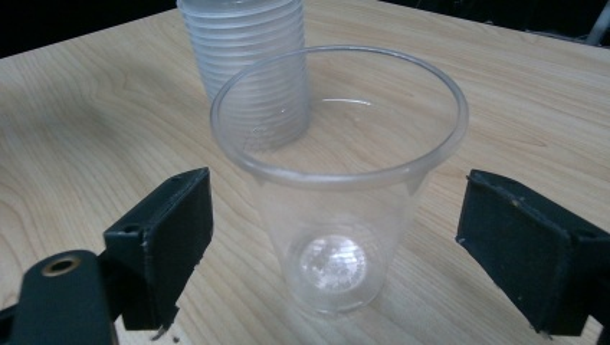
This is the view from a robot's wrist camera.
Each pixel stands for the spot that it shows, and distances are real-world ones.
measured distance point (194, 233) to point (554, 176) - 21 cm.
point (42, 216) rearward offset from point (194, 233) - 10 cm.
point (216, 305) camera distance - 14 cm.
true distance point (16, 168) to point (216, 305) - 19 cm.
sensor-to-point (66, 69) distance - 34 cm.
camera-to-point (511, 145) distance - 21 cm.
